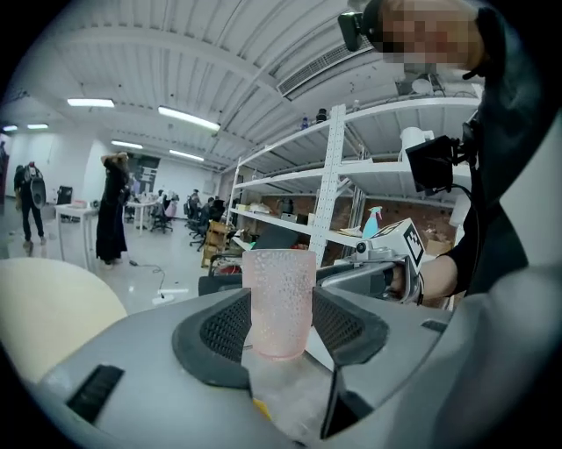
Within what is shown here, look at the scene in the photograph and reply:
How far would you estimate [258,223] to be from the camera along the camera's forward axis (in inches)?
106.39

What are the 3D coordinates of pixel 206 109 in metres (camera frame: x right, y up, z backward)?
(-1.528, 2.332, -1.986)

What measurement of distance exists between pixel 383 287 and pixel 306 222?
3.239 feet

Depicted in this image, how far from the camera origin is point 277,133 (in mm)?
2797

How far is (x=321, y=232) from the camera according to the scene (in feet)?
2.753

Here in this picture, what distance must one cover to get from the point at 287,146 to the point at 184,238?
11.342 feet

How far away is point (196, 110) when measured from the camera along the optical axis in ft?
6.559

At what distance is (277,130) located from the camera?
8.696 feet

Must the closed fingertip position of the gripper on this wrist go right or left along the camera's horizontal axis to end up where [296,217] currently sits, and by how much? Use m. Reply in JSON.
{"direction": "right", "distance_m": 0.111}

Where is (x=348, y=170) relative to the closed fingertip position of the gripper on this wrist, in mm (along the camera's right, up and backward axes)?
(402, 377, -624)

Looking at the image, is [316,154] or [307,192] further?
[307,192]

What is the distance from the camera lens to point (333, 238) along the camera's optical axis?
0.775 meters

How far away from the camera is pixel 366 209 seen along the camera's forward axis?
1.166 m

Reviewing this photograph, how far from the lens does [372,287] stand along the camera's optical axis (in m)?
0.114

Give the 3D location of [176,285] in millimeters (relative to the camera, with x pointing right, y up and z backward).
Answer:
(-1323, -789, -1309)

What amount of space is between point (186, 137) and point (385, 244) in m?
5.068

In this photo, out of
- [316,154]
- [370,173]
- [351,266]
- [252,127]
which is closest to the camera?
[351,266]

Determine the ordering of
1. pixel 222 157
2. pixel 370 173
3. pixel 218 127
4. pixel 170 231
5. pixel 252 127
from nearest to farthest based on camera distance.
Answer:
1. pixel 370 173
2. pixel 218 127
3. pixel 252 127
4. pixel 170 231
5. pixel 222 157

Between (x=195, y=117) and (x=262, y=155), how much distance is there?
1611 mm

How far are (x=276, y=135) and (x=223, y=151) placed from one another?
7.665 ft

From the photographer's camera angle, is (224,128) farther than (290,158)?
Yes

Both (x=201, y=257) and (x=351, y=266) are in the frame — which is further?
(x=201, y=257)

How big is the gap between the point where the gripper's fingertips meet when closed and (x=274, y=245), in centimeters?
90.1

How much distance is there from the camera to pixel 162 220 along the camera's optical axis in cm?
303.4

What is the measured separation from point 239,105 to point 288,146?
5.367ft

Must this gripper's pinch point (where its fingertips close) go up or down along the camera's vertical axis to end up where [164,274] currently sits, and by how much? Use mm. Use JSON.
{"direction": "down", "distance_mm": 671}

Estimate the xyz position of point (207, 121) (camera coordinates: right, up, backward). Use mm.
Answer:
(-1377, 1898, -1917)
